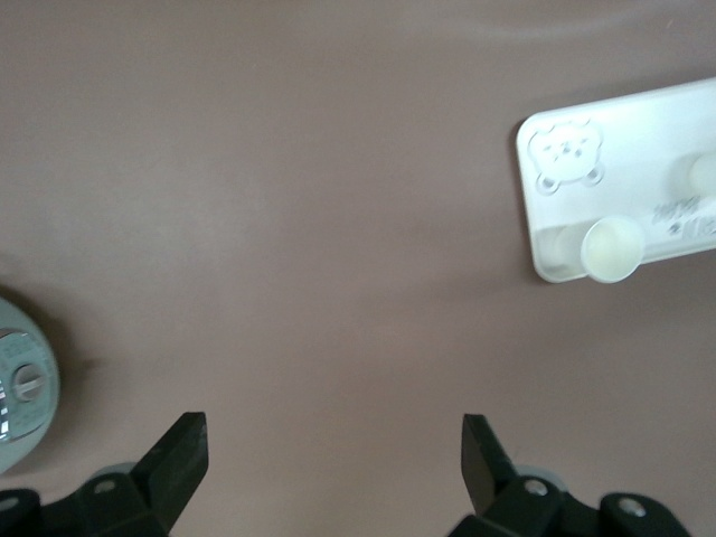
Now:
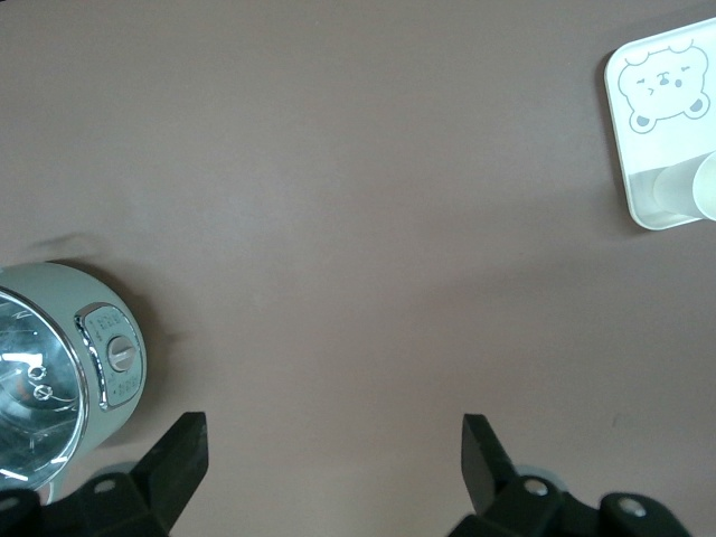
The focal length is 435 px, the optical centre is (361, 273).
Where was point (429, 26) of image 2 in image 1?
[361, 79]
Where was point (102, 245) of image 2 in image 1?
[17, 266]
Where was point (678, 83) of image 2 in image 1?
[578, 153]
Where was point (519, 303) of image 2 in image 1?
[434, 342]
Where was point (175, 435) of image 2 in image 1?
on the gripper
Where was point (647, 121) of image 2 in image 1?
[551, 184]
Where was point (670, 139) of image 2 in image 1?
[570, 201]
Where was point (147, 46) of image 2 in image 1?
[78, 70]
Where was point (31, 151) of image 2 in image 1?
out of view
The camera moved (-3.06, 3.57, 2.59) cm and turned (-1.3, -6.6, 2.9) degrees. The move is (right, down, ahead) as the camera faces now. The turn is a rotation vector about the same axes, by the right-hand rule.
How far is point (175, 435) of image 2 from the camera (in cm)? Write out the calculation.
In image 1: it moves with the camera, so can't triangulate
Depth by eye ≈ 13.3 cm
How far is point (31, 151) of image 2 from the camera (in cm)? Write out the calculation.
In image 1: out of view, so can't triangulate
Depth by eye ≈ 54.4 cm
